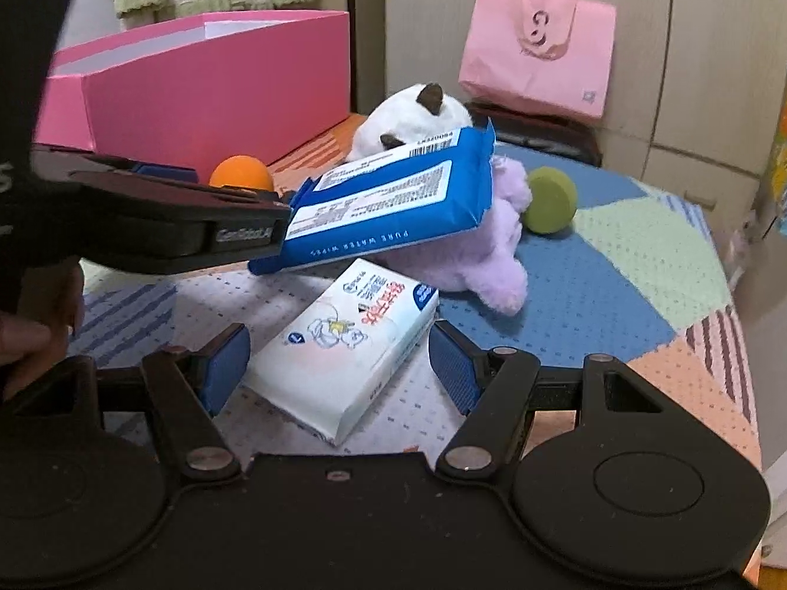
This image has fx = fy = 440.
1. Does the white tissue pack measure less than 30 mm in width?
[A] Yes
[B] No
B
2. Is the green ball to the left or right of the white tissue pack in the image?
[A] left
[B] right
B
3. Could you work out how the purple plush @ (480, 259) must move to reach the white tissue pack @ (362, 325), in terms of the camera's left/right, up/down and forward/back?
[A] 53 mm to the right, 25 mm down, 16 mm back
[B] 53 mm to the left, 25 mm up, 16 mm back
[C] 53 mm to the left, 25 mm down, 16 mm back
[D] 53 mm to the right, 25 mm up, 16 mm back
C
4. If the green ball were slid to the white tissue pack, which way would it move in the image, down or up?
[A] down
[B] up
A
